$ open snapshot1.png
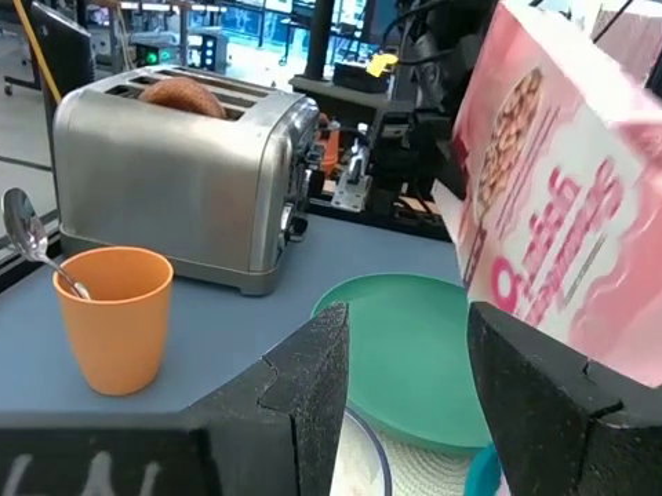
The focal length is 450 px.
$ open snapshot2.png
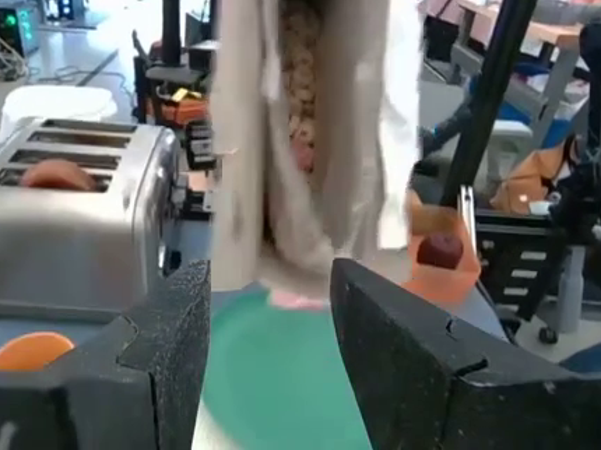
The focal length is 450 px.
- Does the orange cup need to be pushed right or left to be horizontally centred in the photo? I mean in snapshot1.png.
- Right.
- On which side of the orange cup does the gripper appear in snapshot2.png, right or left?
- Right.
